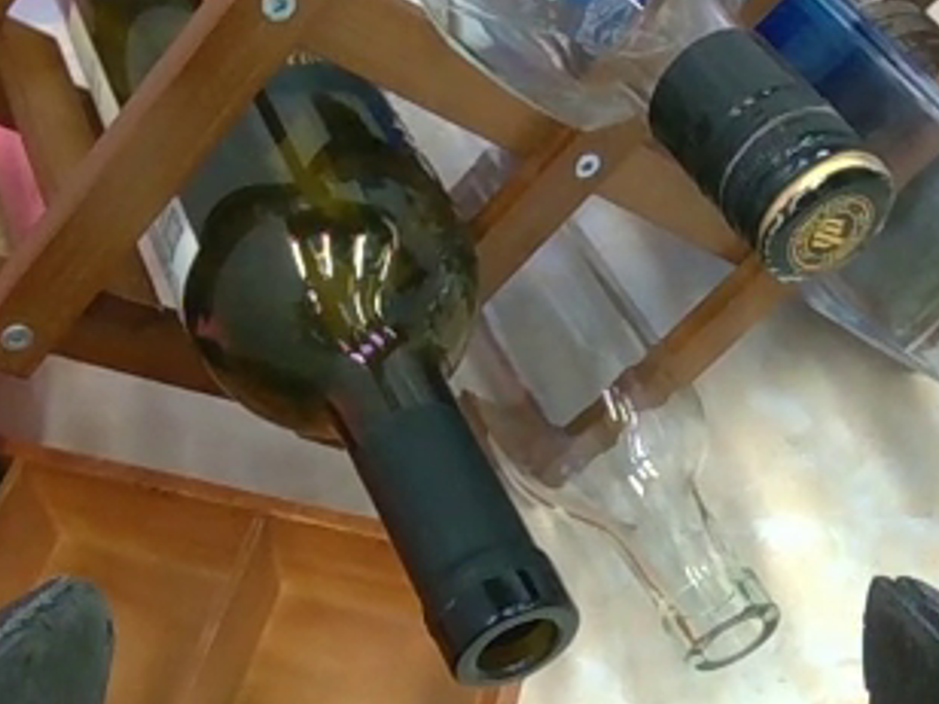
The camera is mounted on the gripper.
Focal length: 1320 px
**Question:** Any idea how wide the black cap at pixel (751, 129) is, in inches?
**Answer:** approx. 1 in

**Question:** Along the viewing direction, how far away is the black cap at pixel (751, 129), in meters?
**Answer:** approx. 0.25 m

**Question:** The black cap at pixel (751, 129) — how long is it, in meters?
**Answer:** approx. 0.05 m

